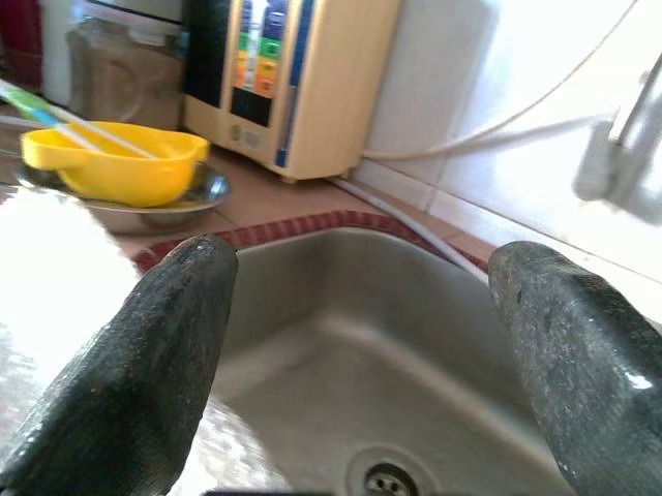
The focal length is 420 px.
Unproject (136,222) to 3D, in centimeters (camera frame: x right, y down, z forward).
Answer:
(-14.6, -1.3, 30.3)

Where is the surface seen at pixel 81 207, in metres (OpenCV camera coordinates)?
(-0.150, -0.020, 0.244)

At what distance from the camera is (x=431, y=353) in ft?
1.556

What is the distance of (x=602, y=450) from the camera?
61mm

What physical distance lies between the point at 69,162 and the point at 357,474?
1.146 feet

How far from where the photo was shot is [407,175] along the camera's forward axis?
22.12 inches

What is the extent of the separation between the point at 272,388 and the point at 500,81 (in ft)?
1.390

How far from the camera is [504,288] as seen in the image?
3.70 inches

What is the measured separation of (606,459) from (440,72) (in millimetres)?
520

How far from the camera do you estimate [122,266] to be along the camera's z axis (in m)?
0.205

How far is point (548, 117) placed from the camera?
0.444 m

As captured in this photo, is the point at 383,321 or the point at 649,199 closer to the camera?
the point at 649,199

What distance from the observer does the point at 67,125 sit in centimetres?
33.3

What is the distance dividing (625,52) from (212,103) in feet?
1.490

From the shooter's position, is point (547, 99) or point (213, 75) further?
point (213, 75)

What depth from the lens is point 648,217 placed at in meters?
0.406

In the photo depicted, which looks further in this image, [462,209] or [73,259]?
[462,209]
